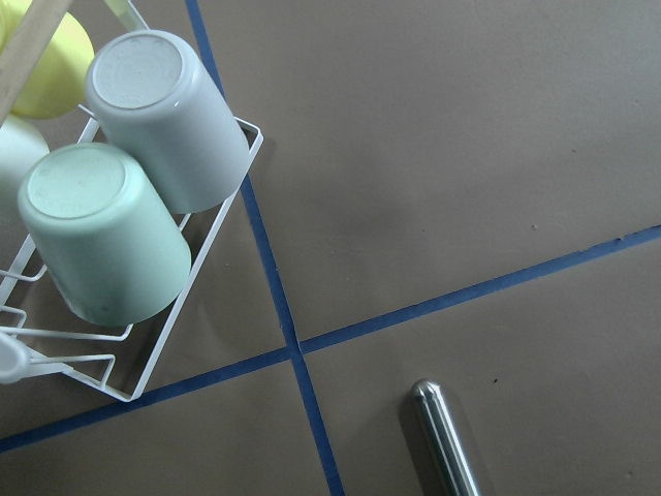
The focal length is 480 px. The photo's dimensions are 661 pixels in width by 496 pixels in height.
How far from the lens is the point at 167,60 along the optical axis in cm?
23.2

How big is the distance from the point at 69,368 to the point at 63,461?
0.07m

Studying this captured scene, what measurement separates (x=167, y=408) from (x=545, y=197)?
0.33 meters

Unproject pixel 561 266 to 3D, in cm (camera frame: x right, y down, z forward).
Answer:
(17.8, 1.2, 37.1)

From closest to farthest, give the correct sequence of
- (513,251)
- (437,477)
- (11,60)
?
(11,60)
(437,477)
(513,251)

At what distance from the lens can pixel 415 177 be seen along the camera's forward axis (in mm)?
383

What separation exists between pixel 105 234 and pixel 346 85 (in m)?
0.24

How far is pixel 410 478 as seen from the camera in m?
0.35

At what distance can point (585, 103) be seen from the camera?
0.39 meters

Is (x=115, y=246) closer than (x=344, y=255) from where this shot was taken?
Yes

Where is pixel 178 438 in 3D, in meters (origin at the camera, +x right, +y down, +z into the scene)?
(-0.113, 0.139, 0.354)

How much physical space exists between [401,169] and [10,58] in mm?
264

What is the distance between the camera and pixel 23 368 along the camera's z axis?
0.21 meters

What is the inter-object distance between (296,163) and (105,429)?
248 mm

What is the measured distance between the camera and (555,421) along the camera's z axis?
353 mm

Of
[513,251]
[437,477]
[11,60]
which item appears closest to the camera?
[11,60]

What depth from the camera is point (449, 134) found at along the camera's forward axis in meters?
0.39

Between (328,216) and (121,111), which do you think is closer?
(121,111)

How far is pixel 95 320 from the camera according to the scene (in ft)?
0.88

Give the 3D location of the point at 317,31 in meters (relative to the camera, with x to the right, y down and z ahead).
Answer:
(-0.011, -0.183, 0.402)

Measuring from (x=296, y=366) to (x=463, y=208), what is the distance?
0.18m

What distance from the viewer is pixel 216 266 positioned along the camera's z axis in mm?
374

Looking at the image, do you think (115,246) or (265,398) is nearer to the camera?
(115,246)
